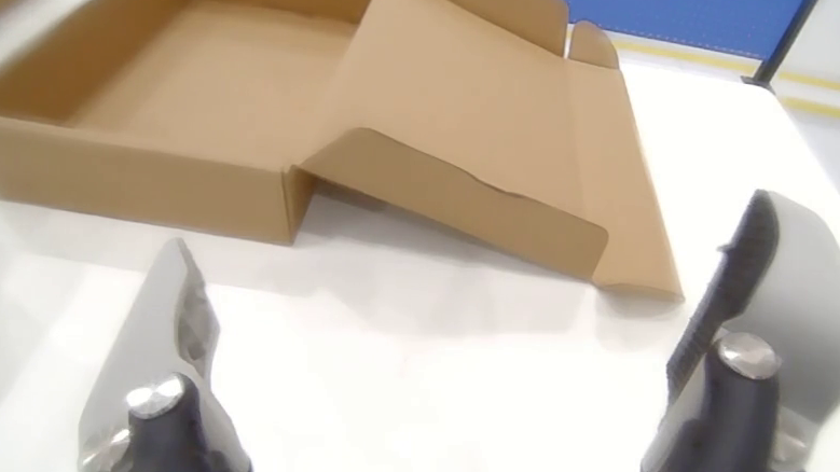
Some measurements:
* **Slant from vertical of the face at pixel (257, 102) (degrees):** 89
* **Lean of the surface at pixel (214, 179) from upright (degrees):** 0
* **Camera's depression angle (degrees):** 48
